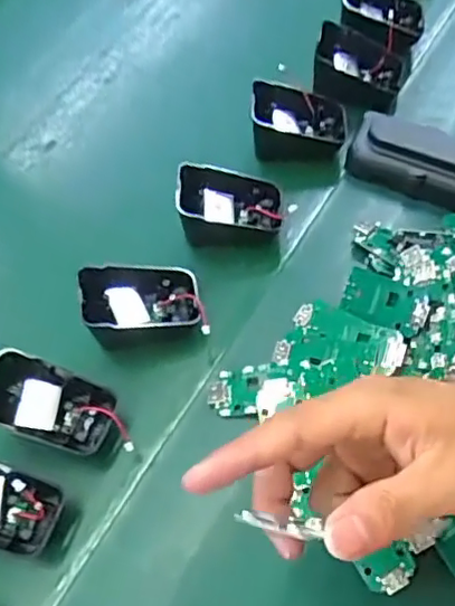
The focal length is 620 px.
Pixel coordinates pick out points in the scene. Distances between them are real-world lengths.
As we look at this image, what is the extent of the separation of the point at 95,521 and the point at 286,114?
31.2 centimetres

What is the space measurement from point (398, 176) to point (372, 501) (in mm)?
291

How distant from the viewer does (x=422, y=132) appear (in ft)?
1.509

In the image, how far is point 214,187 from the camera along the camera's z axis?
0.454 meters

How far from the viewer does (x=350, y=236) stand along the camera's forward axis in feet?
1.453

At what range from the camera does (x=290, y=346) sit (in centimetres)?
38.7

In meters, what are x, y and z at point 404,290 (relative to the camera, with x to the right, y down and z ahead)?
(0.108, -0.007, 0.376)

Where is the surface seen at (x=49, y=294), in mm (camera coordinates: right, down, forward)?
(-169, -1, 683)

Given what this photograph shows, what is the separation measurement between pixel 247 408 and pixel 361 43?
31.2 cm

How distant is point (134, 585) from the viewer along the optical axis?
12.64 inches

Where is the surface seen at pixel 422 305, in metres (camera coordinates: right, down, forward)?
(0.117, 0.002, 0.365)

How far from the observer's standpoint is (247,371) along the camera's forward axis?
38.2cm

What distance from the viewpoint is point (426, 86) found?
0.509m

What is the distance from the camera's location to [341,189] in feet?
1.527

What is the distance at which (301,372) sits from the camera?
1.213ft
